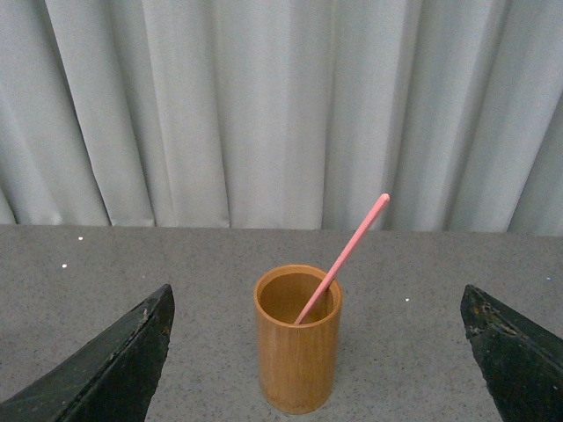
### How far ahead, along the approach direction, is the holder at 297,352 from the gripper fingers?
12.7 centimeters or so.

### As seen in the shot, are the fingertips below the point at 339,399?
No.

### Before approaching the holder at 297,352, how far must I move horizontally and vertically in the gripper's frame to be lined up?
You'd move 0.6 centimeters right and 18.5 centimeters down.

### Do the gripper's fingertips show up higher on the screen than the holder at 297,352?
Yes.

